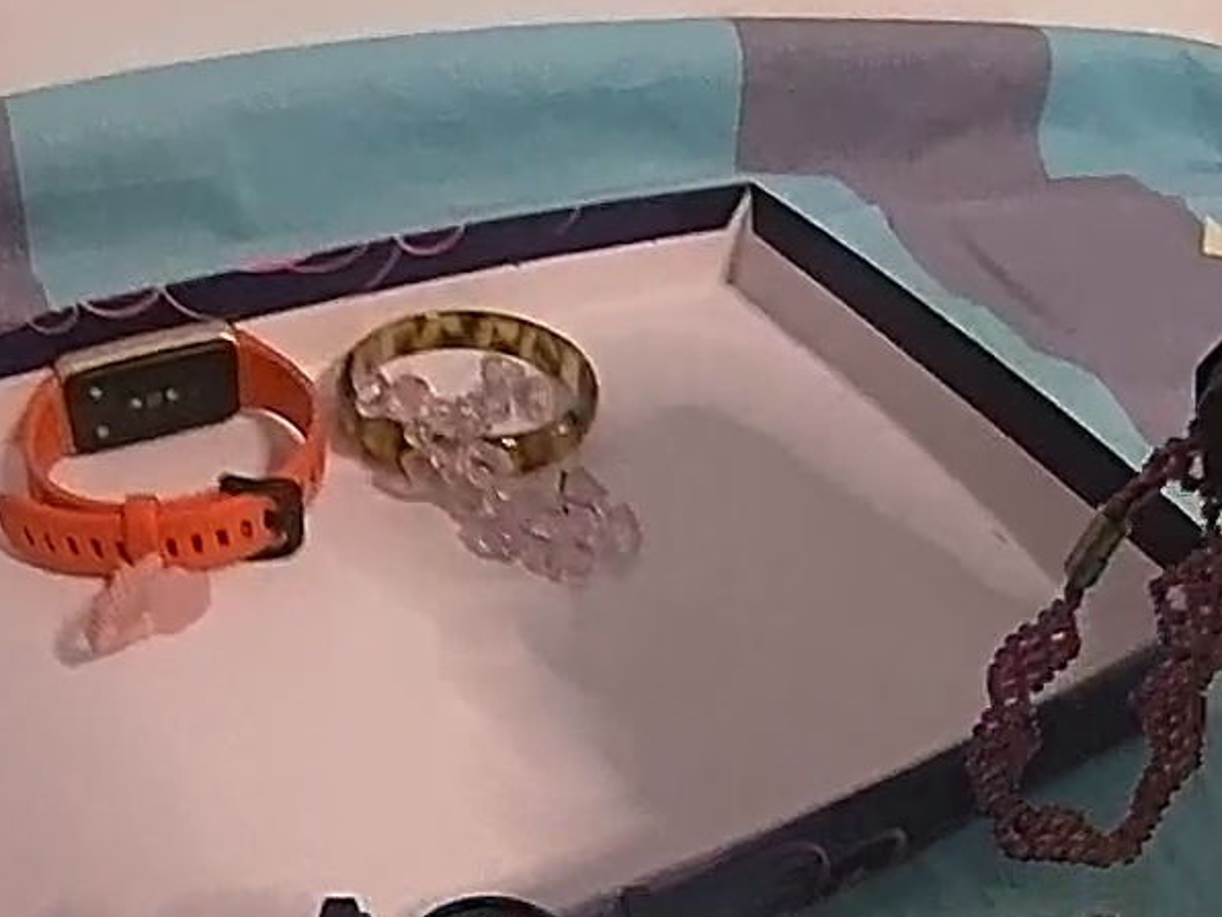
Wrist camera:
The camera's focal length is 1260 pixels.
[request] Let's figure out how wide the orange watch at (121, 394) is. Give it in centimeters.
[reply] 6.9 centimeters
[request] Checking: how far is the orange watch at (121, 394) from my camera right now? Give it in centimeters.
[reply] I'd say 27.3 centimeters.
